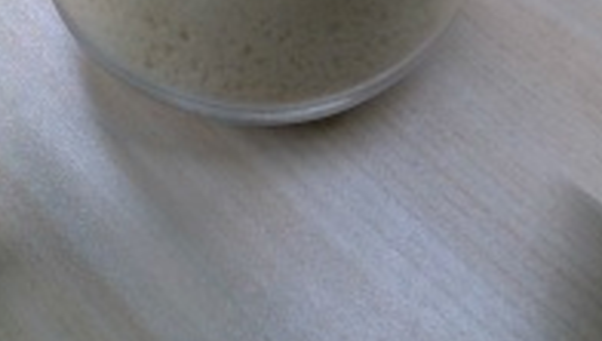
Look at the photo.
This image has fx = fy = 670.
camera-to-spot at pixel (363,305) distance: 5 inches
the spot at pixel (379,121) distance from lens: 5 inches
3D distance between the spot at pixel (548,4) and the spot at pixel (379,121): 2 inches
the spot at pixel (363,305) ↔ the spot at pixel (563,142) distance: 2 inches
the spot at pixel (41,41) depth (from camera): 5 inches
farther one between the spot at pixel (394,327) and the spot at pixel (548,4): the spot at pixel (548,4)
